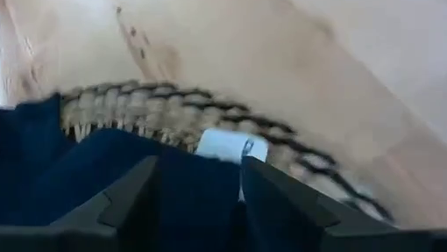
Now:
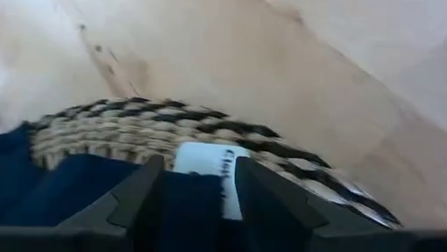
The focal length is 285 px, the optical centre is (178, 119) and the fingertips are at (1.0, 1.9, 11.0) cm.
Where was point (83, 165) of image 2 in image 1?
[113, 138]
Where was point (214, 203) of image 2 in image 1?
[232, 188]
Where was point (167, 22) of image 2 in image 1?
[202, 16]
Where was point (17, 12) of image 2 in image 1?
out of view
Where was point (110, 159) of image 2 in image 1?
[137, 136]
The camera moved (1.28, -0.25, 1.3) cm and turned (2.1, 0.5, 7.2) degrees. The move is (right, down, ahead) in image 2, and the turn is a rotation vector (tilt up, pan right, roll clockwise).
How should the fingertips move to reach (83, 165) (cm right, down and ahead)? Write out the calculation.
In image 1: (113, 138)
Lens distortion: small
Without the rotation = (113, 138) rotated by (-2.1, -0.5, -7.2) degrees = (114, 157)
Shift in x = 114 - 83 = 31 px
Pixels from centre = 114 - 178 = -64 px
Depth = (focal length * move right - pixels from centre * move ahead) / shift = (285 * 1.28 - (-64) * 1.3) / 31 = (364.8 - (-83.2)) / 31 = 448 / 31 = 14.5 cm
Right of the camera = (x - centre x) * depth / focal length = (83 - 178) * 14.5 / 285 = -4.8 cm
Down from the camera = (y - centre y) * depth / focal length = (165 - 119) * 14.5 / 285 = 2.3 cm
Offset = (right, down, depth) - fingertips = (-4.8, 2.3, 14.5) - (1.0, 1.9, 11.0) = (-5.8, 0.4, 3.5) cm
Between the fingers? no
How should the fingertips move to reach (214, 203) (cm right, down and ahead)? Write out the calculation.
In image 1: (232, 188)
Lens distortion: small
Without the rotation = (232, 188) rotated by (-2.1, -0.5, -7.2) degrees = (239, 192)
Shift in x = 239 - 214 = 25 px
Pixels from centre = 239 - 178 = 61 px
Depth = (focal length * move right - pixels from centre * move ahead) / shift = (285 * 1.28 - 61 * 1.3) / 25 = (364.8 - 79.3) / 25 = 285.5 / 25 = 11.4 cm
Right of the camera = (x - centre x) * depth / focal length = (214 - 178) * 11.4 / 285 = 1.4 cm
Down from the camera = (y - centre y) * depth / focal length = (203 - 119) * 11.4 / 285 = 3.4 cm
Offset = (right, down, depth) - fingertips = (1.4, 3.4, 11.4) - (1.0, 1.9, 11.0) = (0.4, 1.5, 0.4) cm
Between the fingers? maybe
